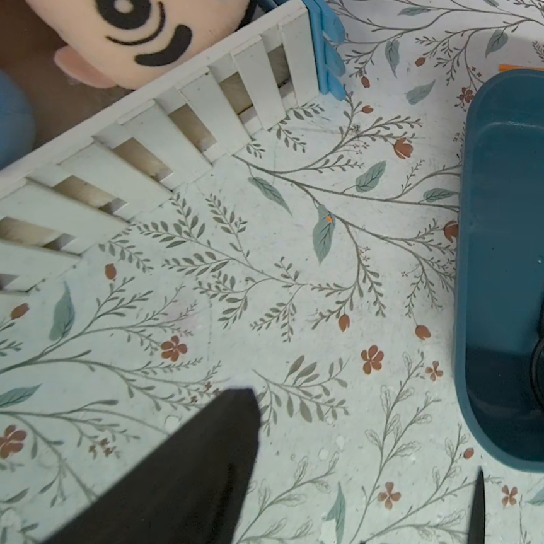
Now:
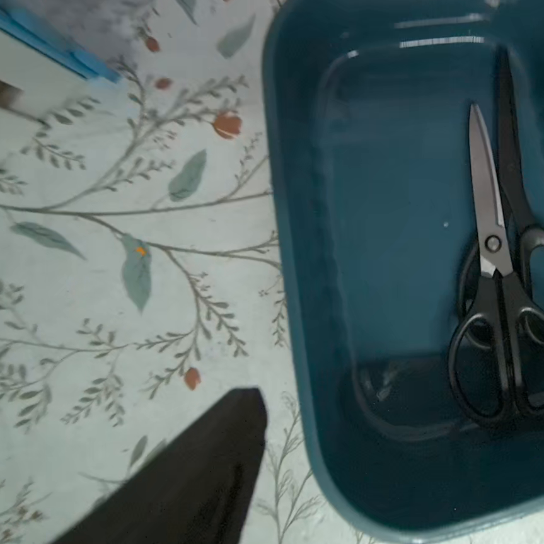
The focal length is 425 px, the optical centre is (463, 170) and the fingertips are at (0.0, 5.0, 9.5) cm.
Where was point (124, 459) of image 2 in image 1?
[285, 368]
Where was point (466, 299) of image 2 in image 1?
out of view
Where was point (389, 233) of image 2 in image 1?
[499, 256]
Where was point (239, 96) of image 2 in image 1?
[414, 132]
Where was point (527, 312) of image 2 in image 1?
out of view
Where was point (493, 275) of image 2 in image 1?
out of view
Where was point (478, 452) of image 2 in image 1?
[540, 434]
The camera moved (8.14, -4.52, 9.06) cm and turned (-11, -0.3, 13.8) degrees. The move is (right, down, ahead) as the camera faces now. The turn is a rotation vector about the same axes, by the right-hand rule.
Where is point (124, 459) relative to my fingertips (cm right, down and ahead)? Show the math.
In image 1: (285, 368)
Lens distortion: small
With the camera's turn undone = (285, 368) rotated by (11, 0.3, -13.8) degrees = (340, 309)
Shift in x = 340 - 124 = 216 px
Pixels from centre = 340 - 463 = -123 px
Depth = (focal length × move right - pixels from centre × move ahead) / shift = (425 × 8.14 - (-123) × 9.06) / 216 = (3459.5 - (-1114.38)) / 216 = 4573.88 / 216 = 21.2 cm
Right of the camera ≈ -16.9 cm
Down from the camera ≈ 13.6 cm
From the fingertips = (right, down, depth) - fingertips = (-16.9, 13.6, 21.2) - (0.0, 5.0, 9.5) = (-16.9, 8.6, 11.7) cm
Between the fingers? no
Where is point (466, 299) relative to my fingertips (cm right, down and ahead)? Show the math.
In image 1: out of view, so can't triangulate
Depth by eye ≈ 25.4 cm
Right of the camera ≈ 0.2 cm
Down from the camera ≈ 7.2 cm
From the fingertips = (right, down, depth) - fingertips = (0.2, 7.2, 25.4) - (0.0, 5.0, 9.5) = (0.2, 2.2, 15.9) cm
Between the fingers? no
